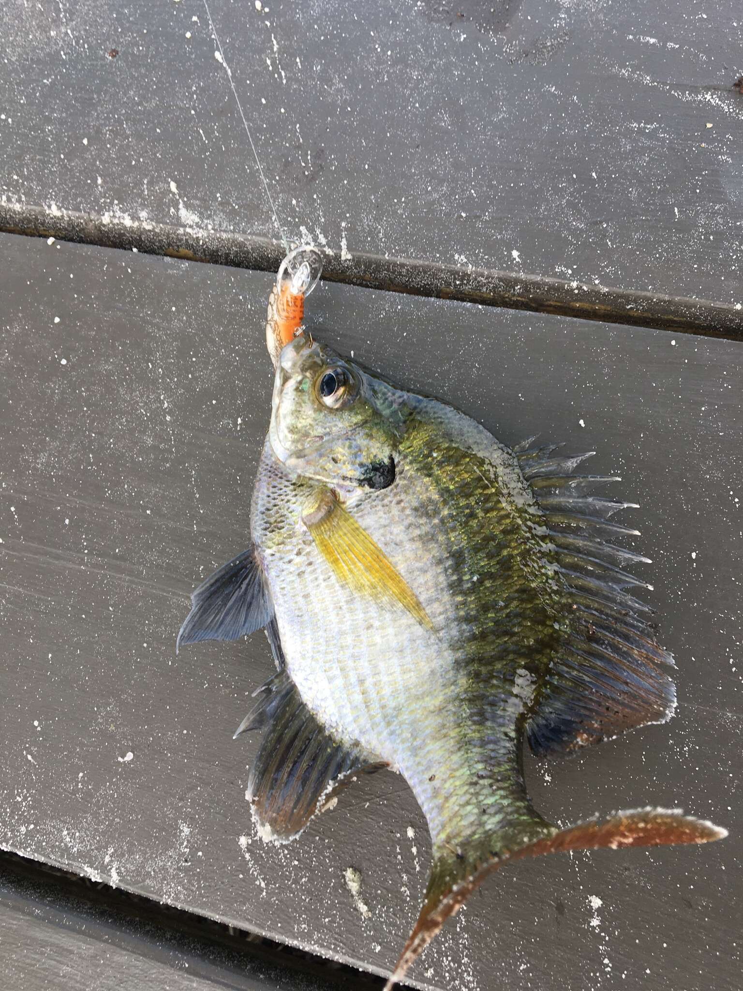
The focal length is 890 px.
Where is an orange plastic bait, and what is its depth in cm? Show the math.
Location: (290, 297)
Opposite edges: (274, 367), (308, 247)
Apparent span = √((308 − 274)² + (367 − 247)²) = 125 px
Actual span ≈ 2.8 cm
Distance from the camera = focal length × actual span / apparent span = 890 × 2.8 / 125 = 19.9 cm
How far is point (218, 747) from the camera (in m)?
0.230
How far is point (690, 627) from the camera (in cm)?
22.2
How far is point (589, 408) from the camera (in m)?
0.227
